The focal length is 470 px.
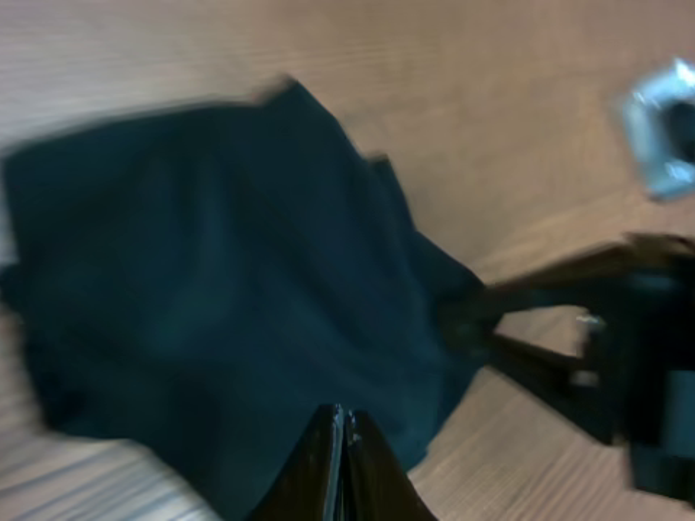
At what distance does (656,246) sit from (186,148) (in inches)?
8.43

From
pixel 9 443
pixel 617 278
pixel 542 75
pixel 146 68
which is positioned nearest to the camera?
pixel 617 278

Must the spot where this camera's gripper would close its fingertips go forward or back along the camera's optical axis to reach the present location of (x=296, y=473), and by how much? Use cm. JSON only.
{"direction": "back", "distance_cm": 3.0}

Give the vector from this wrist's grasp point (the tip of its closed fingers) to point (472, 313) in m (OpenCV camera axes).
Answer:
(0.055, -0.011, 0.109)

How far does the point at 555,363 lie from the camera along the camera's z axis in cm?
19.1

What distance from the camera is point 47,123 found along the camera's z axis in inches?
8.31

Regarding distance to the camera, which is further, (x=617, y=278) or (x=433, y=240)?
(x=433, y=240)

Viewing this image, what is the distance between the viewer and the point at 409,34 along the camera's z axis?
333 millimetres

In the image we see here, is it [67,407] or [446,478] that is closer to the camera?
[67,407]

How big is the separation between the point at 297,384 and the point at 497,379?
15.5cm

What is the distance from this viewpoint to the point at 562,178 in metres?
0.402

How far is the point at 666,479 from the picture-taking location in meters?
0.151

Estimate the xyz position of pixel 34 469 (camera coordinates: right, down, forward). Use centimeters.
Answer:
(-12.9, 8.6, 19.1)

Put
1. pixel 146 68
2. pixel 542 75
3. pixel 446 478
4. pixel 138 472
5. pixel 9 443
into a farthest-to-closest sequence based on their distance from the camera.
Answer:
pixel 542 75, pixel 446 478, pixel 146 68, pixel 138 472, pixel 9 443

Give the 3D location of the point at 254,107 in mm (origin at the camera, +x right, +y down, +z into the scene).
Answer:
(-52, -85, 263)

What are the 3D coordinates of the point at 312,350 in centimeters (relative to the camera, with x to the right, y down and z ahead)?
(-2.0, 5.0, 25.9)

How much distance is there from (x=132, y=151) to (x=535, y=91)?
32.8 cm

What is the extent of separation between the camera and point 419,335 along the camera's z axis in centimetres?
28.6

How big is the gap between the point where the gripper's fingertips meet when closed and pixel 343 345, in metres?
0.174

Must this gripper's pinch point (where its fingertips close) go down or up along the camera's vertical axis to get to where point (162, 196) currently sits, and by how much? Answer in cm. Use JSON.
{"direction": "up", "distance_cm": 6.5}

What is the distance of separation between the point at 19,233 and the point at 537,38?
1.368 feet

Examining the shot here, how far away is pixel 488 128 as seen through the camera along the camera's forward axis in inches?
14.27

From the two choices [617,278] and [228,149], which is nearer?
[617,278]

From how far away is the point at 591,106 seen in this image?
0.441 m

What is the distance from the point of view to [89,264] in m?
0.207

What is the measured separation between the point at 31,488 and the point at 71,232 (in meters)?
0.108

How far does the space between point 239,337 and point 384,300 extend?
88mm
